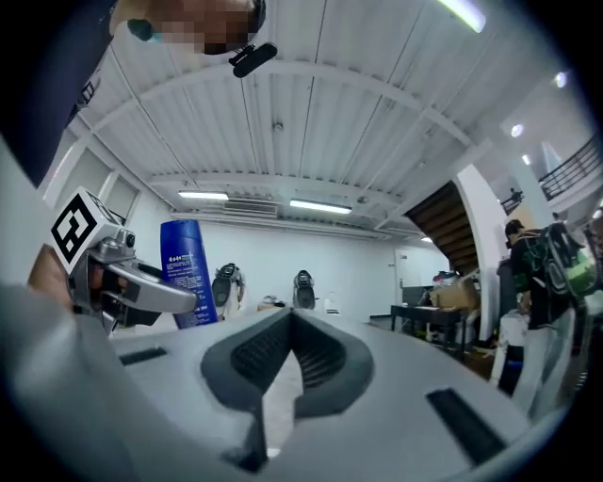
Q: Point to a bottle. Write "N/A" for anything that's not in the picture.
A: (187,274)
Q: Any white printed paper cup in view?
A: No
Q: Is the surface at (328,289) further away from the camera than the surface at (279,175)?
A: Yes
